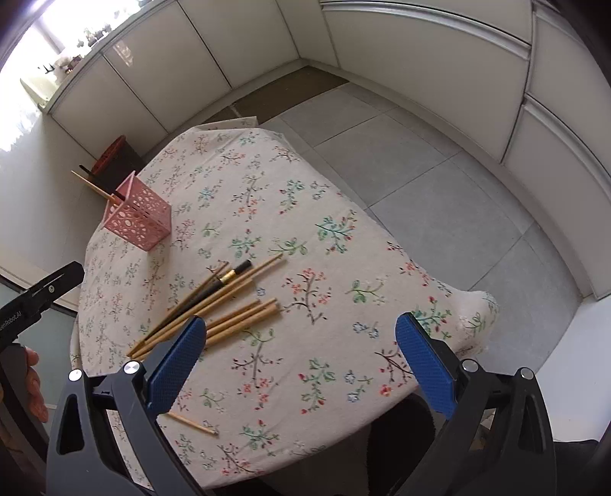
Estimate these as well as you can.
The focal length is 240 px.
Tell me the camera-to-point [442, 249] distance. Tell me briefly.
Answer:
The camera is 45.6 centimetres from point [442, 249].
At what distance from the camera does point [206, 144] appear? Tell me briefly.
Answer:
Estimated at 41.3 centimetres.
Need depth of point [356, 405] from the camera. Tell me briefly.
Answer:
Its depth is about 17.3 centimetres.
